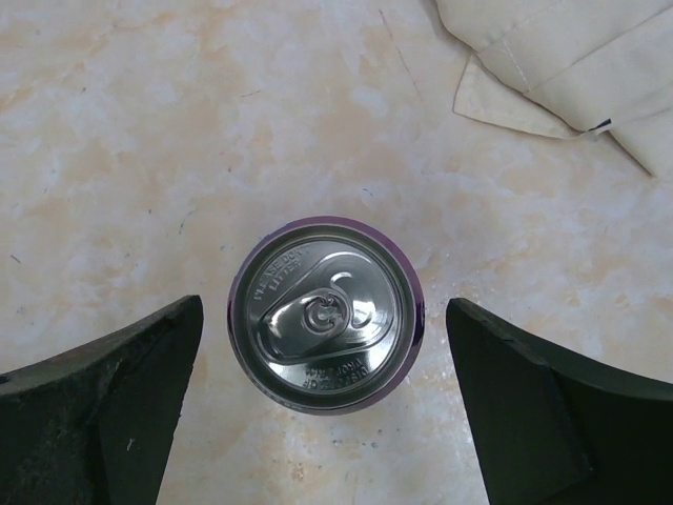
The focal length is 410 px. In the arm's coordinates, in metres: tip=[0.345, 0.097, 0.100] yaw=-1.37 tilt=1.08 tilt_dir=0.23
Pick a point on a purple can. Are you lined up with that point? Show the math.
Purple can: pixel (324, 316)
Going straight down, the gripper lands at: (326, 311)
Error right in the picture ≈ 0.001 m
Error up in the picture ≈ -0.003 m
Picture right, in the arm's axes = (cos(yaw), sin(yaw)) = (cos(-1.37), sin(-1.37)) = (0.199, -0.980)
Picture up, in the arm's axes = (-sin(yaw), cos(yaw)) = (0.980, 0.199)
Move = error right × picture right + error up × picture up = 0.001 × (0.199, -0.980) + (-0.003) × (0.980, 0.199) = (-0.003, -0.002) m
Target = tip + move = (0.345, 0.097) + (-0.003, -0.002) = (0.342, 0.095) m
Length of the move = √((-0.003)² + (-0.002)²) = 0.004 m
Lined up (within 0.02 m)? 0.004 < 0.02, so yes
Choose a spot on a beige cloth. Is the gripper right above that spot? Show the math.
Beige cloth: pixel (568, 64)
Going straight down, the gripper lands at: (326, 311)
Error right in the picture ≈ 0.125 m
Error up in the picture ≈ 0.134 m
Picture right, in the arm's axes = (cos(yaw), sin(yaw)) = (cos(-1.37), sin(-1.37)) = (0.199, -0.980)
Picture up, in the arm's axes = (-sin(yaw), cos(yaw)) = (0.980, 0.199)
Move = error right × picture right + error up × picture up = 0.125 × (0.199, -0.980) + 0.134 × (0.980, 0.199) = (0.156, -0.096) m
Target = tip + move = (0.345, 0.097) + (0.156, -0.096) = (0.501, 0.001) m
Length of the move = √(0.156² + (-0.096)²) = 0.183 m
Lined up (within 0.02 m)? 0.183 ≥ 0.02, so no
